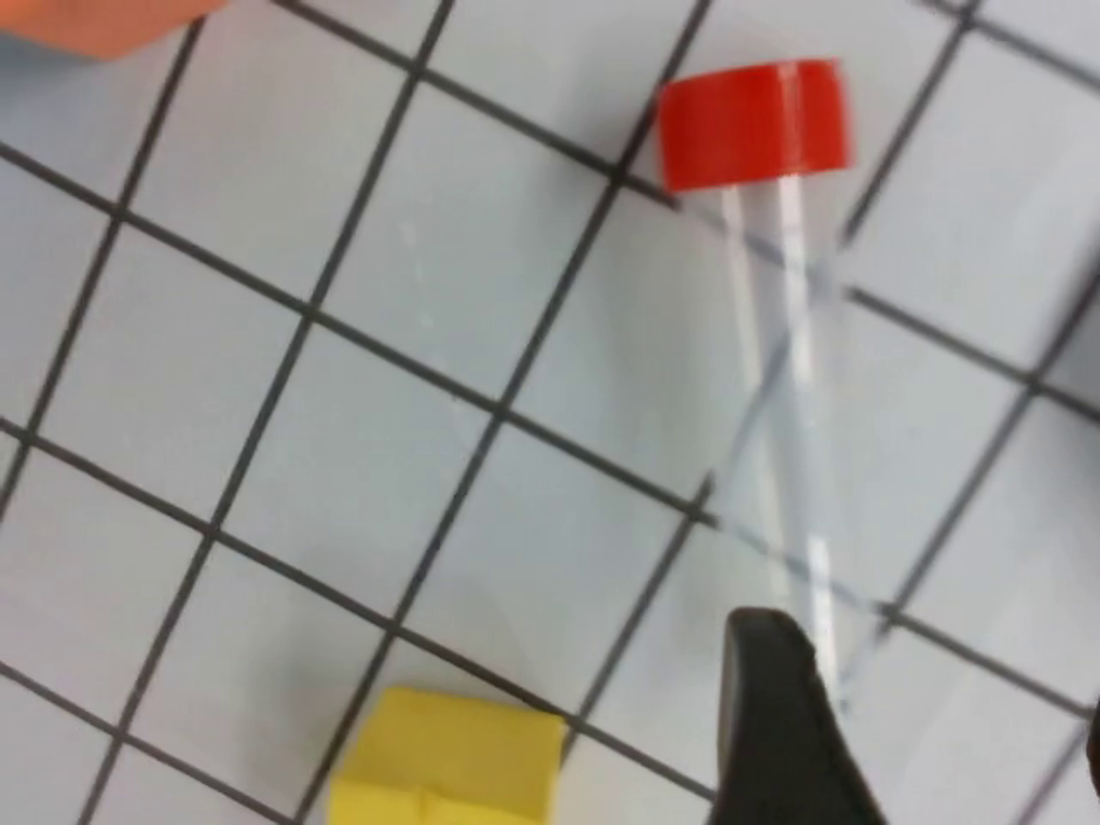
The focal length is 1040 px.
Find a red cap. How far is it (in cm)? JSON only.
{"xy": [757, 121], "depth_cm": 16.4}
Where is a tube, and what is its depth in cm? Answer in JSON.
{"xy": [782, 396], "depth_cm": 18.7}
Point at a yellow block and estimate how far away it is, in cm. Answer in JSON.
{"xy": [444, 757], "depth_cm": 18.6}
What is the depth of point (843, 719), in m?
0.19
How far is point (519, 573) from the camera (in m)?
0.20
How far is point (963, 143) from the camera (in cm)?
17.9
